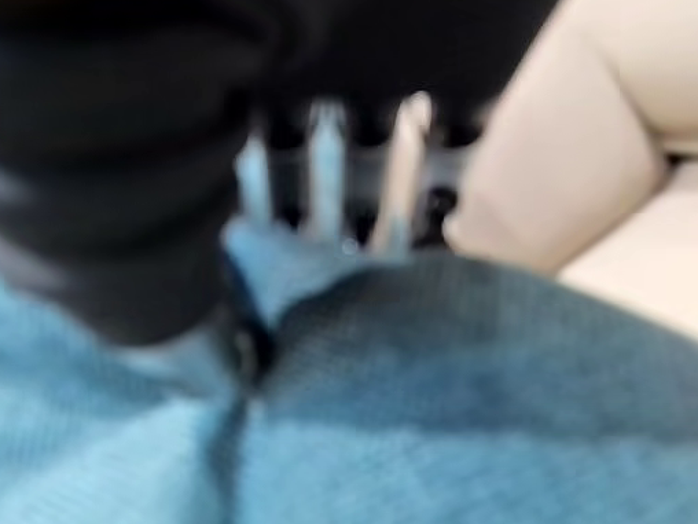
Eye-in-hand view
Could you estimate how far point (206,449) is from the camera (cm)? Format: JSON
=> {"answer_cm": 8.4}
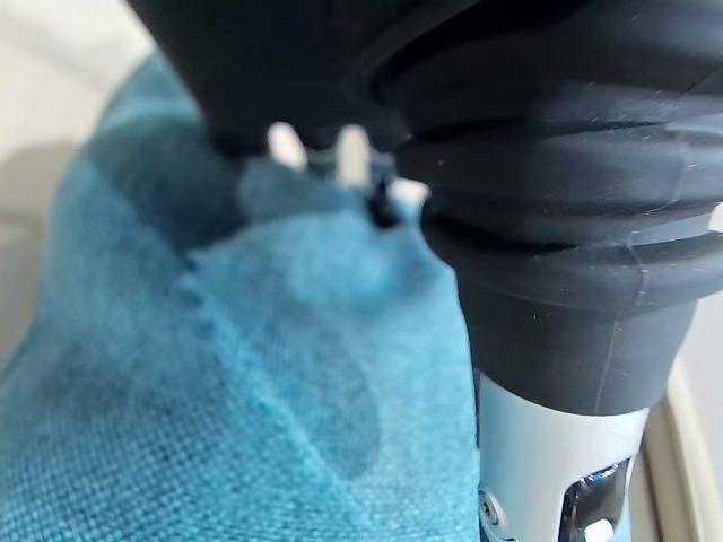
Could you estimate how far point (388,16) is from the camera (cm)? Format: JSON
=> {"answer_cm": 5.4}
